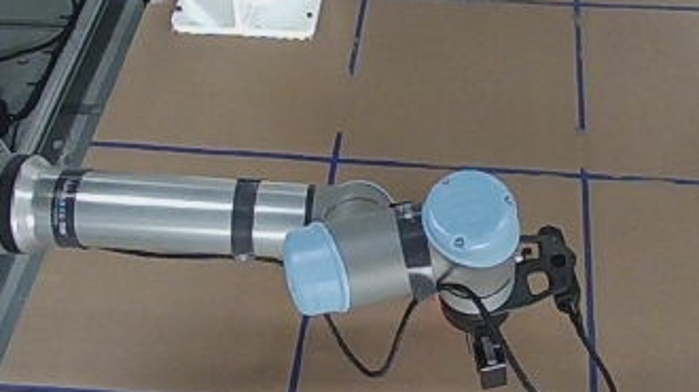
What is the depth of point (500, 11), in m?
1.459
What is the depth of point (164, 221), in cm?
73.2
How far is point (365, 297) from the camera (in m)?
0.638
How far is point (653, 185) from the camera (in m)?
1.229
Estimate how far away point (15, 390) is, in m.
1.036
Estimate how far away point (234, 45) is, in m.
1.405
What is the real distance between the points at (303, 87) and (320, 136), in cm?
11.3
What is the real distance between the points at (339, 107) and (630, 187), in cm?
49.6
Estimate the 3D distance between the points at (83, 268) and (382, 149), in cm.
47.9
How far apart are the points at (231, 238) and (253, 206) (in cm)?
3.7
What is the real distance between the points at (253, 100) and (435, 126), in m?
0.315
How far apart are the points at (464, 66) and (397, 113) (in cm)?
16.0
